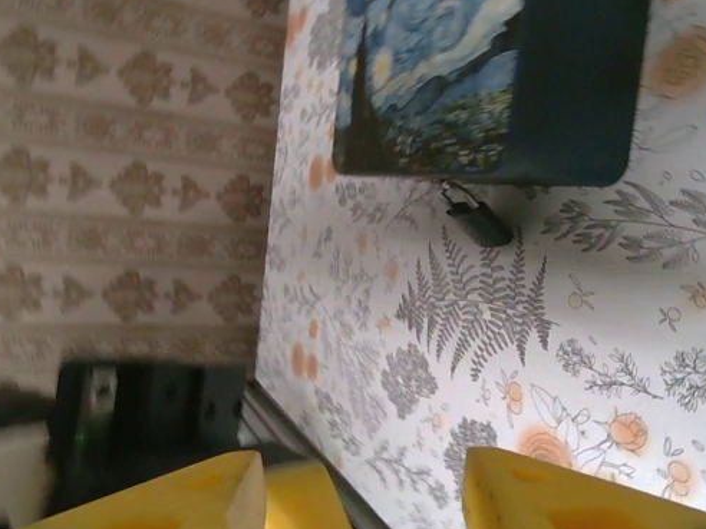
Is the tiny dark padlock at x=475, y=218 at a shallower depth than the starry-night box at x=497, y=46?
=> Nope
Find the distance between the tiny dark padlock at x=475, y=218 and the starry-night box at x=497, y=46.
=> 10.6 centimeters
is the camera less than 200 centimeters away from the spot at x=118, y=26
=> Yep
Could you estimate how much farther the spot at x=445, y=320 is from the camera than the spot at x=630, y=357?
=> 12.7 centimeters
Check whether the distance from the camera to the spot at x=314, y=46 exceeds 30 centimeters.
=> Yep
